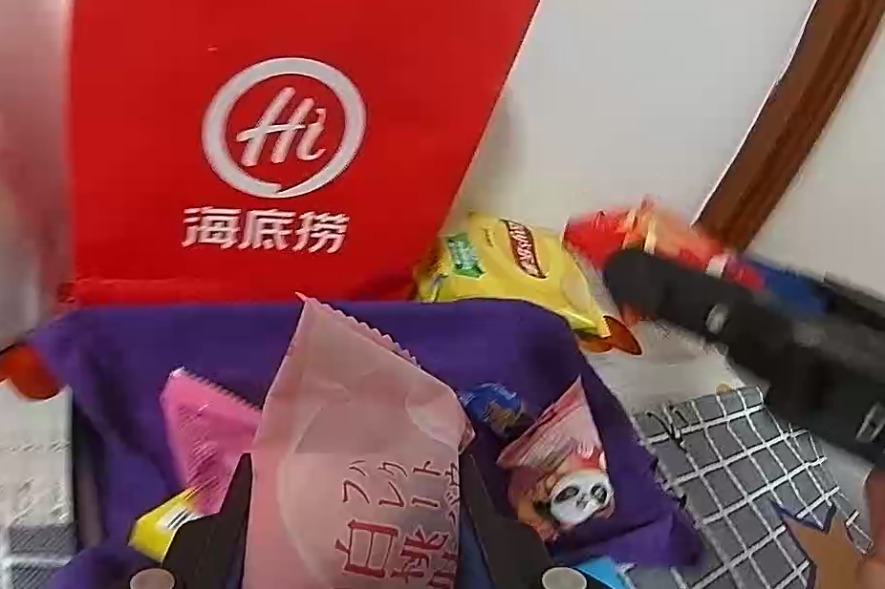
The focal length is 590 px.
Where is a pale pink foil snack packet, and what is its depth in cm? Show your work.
Position in the image: (356, 500)
Endpoints: (252, 484), (458, 504)
Size in the image = √((458 − 252)² + (504 − 484)²) = 207 px
Actual size ≈ 3.5 cm
Depth = focal length × actual size ÷ size in the image = 590 × 3.5 ÷ 207 = 10.0 cm
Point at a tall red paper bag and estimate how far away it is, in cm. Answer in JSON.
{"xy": [289, 118], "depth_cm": 29.1}
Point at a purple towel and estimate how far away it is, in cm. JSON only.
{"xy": [238, 341], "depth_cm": 36.3}
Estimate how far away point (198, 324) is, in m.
0.35
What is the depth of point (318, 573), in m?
0.09
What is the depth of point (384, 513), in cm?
9.3
